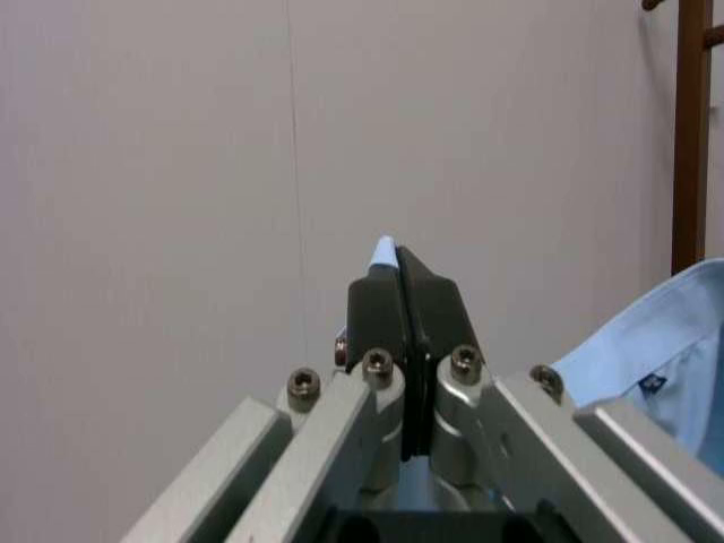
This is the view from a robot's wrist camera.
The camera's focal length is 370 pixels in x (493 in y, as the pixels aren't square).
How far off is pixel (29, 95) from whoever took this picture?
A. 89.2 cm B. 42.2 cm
B

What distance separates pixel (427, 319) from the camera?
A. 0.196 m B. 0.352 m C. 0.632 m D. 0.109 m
D

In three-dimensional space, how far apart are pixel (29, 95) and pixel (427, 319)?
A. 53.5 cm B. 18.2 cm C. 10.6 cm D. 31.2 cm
A

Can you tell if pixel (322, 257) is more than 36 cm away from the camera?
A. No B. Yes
B

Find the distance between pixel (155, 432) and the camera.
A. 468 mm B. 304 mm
A

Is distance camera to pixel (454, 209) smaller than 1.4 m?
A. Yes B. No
A

